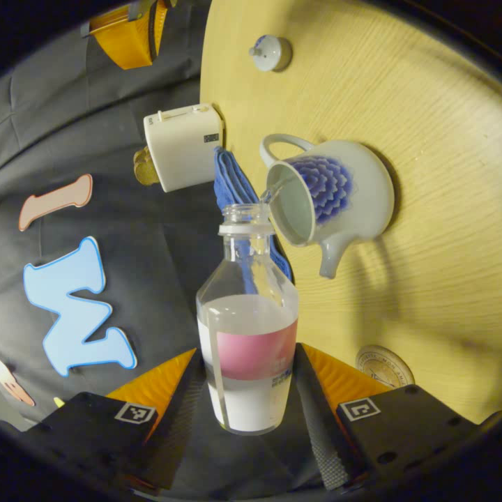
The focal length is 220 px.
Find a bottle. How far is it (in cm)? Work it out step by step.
Location: (246, 298)
Edge pixels: (198, 319), (296, 319)
Apparent size = 296 - 198 = 98 px
Physical size ≈ 4.9 cm
Depth = focal length · physical size / apparent size = 220 · 4.9 / 98 = 11.0 cm
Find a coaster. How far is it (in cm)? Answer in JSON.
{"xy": [379, 363], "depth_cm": 17.2}
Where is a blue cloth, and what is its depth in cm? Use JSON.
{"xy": [233, 190], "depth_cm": 39.0}
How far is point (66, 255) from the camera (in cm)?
48.0
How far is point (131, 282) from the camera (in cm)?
48.5
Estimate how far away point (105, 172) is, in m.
0.57
